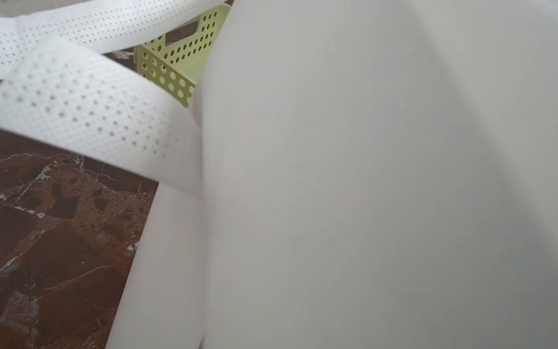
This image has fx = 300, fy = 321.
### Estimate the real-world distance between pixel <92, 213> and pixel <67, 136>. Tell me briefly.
My estimate is 26.4 cm.

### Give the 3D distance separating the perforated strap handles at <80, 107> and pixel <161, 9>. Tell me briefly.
Somewhere around 12.1 cm.

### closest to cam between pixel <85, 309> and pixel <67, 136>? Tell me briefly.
Pixel <67, 136> is in front.

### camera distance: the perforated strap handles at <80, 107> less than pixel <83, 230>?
Yes

